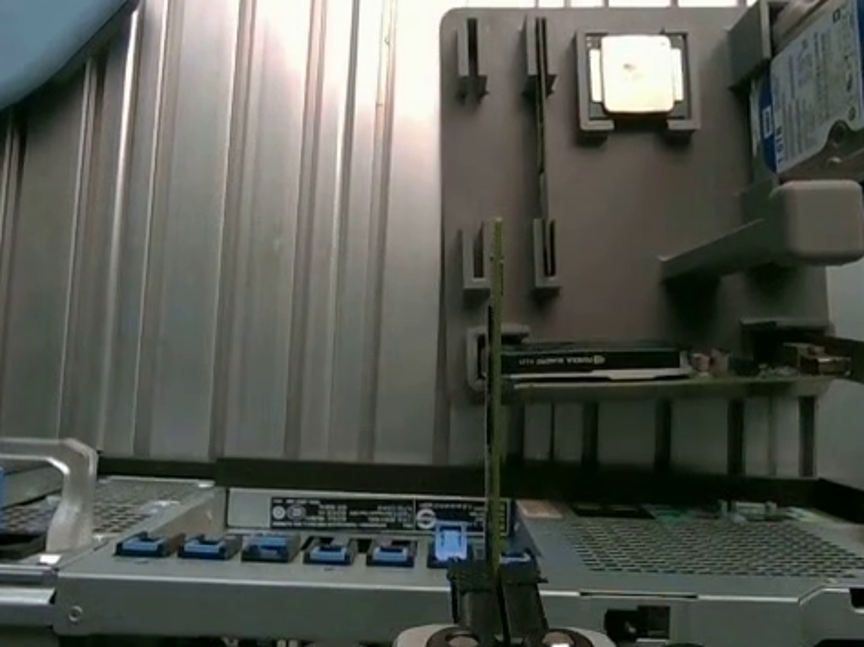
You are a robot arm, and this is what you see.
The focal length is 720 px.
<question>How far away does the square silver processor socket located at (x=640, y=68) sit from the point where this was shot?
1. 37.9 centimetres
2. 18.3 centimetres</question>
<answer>1. 37.9 centimetres</answer>
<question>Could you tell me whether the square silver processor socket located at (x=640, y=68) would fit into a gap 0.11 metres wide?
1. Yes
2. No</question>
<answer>1. Yes</answer>
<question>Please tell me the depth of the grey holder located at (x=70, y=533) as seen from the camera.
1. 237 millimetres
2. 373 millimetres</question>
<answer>1. 237 millimetres</answer>
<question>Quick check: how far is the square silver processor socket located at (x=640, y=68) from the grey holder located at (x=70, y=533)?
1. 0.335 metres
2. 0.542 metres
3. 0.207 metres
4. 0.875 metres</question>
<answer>1. 0.335 metres</answer>
